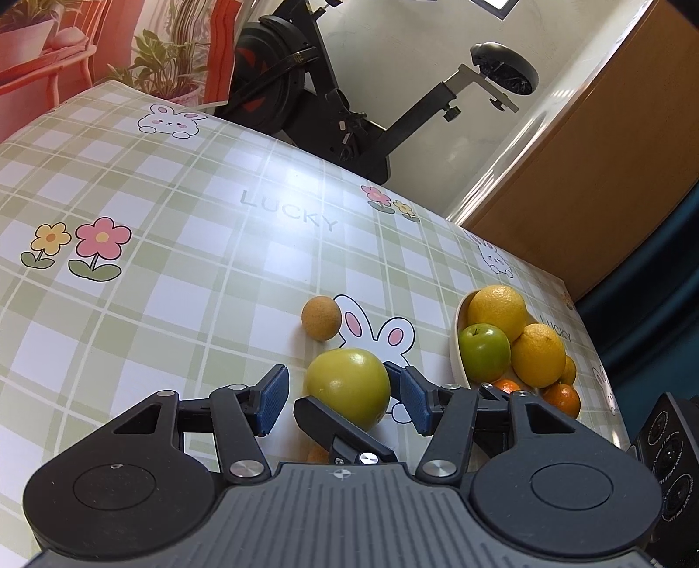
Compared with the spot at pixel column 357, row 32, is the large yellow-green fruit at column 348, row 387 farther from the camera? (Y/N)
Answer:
N
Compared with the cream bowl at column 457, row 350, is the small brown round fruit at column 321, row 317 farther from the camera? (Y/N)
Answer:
N
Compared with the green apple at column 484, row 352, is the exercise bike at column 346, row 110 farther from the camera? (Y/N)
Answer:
Y
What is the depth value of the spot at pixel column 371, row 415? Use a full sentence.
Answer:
The spot at pixel column 371, row 415 appears at a camera distance of 14.4 cm.
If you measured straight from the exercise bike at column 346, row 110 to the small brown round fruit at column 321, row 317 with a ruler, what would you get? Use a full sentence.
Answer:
From the exercise bike at column 346, row 110 to the small brown round fruit at column 321, row 317 it is 70.3 cm.
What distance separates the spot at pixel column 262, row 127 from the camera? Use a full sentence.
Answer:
The distance from the camera to the spot at pixel column 262, row 127 is 100.4 cm.
